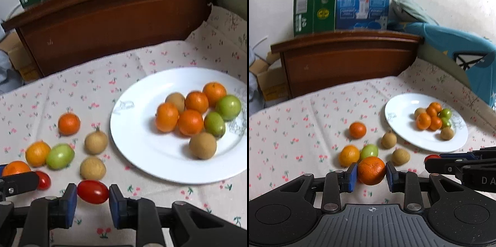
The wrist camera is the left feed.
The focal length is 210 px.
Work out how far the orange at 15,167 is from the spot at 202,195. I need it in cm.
My estimate is 18.2 cm.
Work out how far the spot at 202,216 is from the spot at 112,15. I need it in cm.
My estimate is 42.8 cm.
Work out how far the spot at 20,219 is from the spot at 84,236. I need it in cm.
My estimate is 11.6 cm.
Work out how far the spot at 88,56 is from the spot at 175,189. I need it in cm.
My estimate is 38.6 cm.
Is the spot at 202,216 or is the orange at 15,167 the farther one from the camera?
Looks like the orange at 15,167.
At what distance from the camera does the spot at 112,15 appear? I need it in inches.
It's 16.0 in away.
